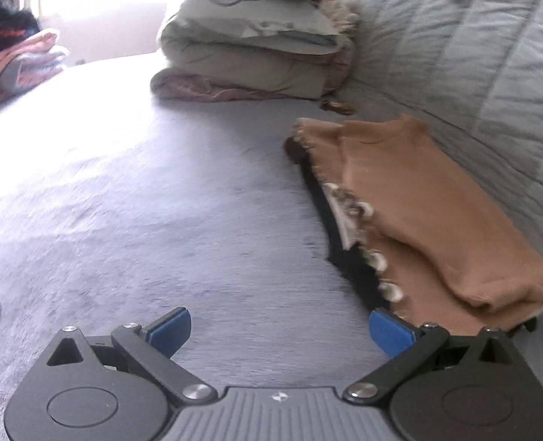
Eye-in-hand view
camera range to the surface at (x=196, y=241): 0.278 m.
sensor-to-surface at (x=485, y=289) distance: 0.171 m.
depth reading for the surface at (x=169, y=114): 0.532 m.
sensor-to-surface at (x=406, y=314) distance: 0.177 m.
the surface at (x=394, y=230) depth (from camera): 0.215 m.
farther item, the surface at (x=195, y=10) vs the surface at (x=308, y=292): The surface at (x=195, y=10).
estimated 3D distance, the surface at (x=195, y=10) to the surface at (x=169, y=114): 0.240 m.
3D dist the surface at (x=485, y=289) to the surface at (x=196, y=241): 0.270 m.
